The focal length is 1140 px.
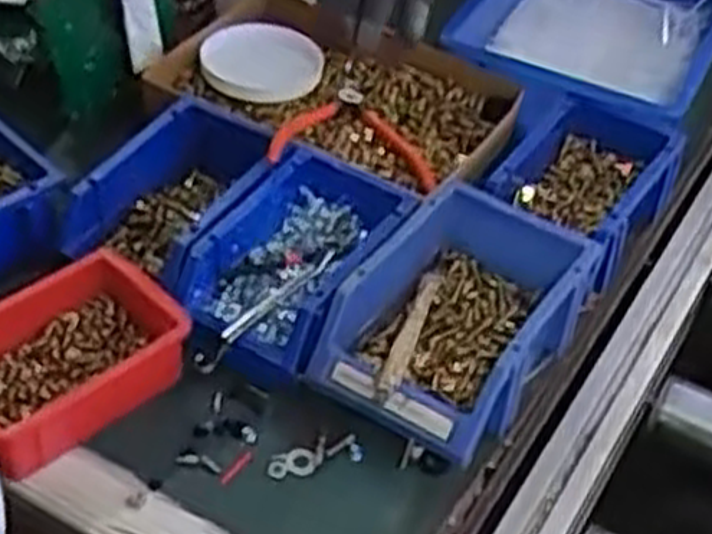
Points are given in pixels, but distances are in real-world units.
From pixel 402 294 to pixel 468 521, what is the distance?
0.177 metres

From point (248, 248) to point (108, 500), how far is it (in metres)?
0.207

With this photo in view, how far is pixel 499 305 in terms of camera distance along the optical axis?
795mm

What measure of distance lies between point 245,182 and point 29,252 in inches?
6.24

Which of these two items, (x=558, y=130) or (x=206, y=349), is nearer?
(x=206, y=349)

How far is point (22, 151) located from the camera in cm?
82.2

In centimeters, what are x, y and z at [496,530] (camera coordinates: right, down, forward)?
(9.1, 16.9, 72.8)

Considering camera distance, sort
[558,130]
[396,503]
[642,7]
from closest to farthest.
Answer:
1. [396,503]
2. [558,130]
3. [642,7]

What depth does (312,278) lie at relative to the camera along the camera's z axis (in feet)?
2.579

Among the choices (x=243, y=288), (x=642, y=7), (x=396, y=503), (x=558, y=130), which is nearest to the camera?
(x=396, y=503)

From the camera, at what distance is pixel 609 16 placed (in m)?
1.081

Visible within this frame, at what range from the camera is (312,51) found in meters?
0.937

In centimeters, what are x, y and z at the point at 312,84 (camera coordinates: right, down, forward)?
(-3.5, -14.7, 91.4)

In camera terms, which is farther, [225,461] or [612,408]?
[612,408]

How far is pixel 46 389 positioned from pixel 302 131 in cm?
28.0

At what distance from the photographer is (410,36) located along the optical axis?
0.947 metres

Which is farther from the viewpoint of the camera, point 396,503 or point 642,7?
point 642,7

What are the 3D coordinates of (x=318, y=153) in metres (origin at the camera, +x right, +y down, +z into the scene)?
(-0.028, -0.084, 0.837)

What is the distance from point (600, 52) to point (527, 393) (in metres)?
0.421

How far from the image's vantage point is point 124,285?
771mm

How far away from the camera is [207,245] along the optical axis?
2.517 feet

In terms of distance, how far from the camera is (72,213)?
800 mm

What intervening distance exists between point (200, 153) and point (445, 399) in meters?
0.299
